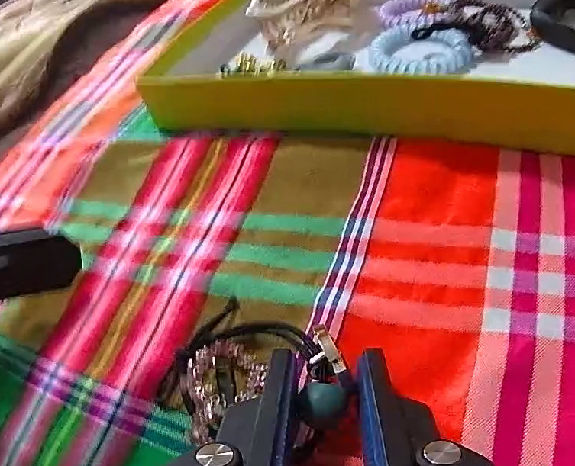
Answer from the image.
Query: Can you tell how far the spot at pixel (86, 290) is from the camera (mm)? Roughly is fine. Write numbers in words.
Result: one hundred eighty-seven millimetres
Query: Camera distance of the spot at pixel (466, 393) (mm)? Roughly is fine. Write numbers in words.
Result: one hundred fifteen millimetres
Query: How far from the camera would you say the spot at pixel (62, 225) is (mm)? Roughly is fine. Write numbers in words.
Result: two hundred twenty-three millimetres
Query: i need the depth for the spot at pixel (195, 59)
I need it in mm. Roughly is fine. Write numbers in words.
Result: two hundred seventy-five millimetres
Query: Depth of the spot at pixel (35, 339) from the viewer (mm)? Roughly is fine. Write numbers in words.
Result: one hundred seventy-six millimetres
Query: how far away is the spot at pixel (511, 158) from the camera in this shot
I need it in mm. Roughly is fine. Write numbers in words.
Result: one hundred sixty-seven millimetres
